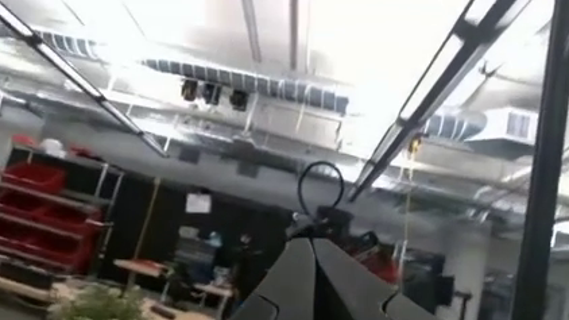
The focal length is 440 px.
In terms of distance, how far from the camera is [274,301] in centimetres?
7.1

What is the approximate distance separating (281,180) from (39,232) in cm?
292.7

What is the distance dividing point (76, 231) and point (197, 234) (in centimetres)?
138.5

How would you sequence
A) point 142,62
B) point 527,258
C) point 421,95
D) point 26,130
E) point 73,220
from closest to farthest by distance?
point 527,258
point 421,95
point 142,62
point 73,220
point 26,130

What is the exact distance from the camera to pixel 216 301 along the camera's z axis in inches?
183.69

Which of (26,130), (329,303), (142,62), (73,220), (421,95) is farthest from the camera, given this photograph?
(26,130)

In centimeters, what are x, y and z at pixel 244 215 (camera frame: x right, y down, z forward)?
(-49.5, 68.7, 535.9)

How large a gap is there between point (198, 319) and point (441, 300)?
289.6cm

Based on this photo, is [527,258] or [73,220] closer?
[527,258]

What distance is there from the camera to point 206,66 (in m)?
4.26

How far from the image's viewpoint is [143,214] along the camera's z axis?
5.32m

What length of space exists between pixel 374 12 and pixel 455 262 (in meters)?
3.06

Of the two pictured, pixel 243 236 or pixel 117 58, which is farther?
pixel 243 236

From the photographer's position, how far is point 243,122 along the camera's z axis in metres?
4.98

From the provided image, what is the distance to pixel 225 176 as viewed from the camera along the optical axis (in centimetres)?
553.3

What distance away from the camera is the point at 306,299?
7.3 centimetres

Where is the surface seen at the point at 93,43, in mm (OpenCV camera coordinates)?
(-1842, -1114, 4213)

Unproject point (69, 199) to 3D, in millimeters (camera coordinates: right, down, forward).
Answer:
(-2568, 467, 5103)

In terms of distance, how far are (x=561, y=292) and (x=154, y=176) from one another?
5068 mm

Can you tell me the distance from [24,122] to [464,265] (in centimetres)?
564.9

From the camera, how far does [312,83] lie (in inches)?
163.86

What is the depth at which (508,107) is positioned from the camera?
392.3 centimetres

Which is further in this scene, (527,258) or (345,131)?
(345,131)
